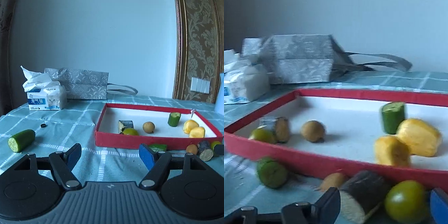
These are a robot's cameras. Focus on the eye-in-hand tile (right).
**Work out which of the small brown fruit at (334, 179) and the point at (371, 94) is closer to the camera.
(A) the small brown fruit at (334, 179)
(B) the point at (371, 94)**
(A) the small brown fruit at (334, 179)

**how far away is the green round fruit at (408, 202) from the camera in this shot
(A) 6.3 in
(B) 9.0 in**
(A) 6.3 in

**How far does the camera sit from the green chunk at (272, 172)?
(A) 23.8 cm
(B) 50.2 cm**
(A) 23.8 cm

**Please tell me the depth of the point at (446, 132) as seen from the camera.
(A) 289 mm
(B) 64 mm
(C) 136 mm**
(A) 289 mm

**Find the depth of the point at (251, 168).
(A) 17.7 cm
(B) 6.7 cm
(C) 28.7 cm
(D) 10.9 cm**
(C) 28.7 cm

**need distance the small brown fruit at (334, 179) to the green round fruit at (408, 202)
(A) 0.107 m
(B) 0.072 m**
(B) 0.072 m

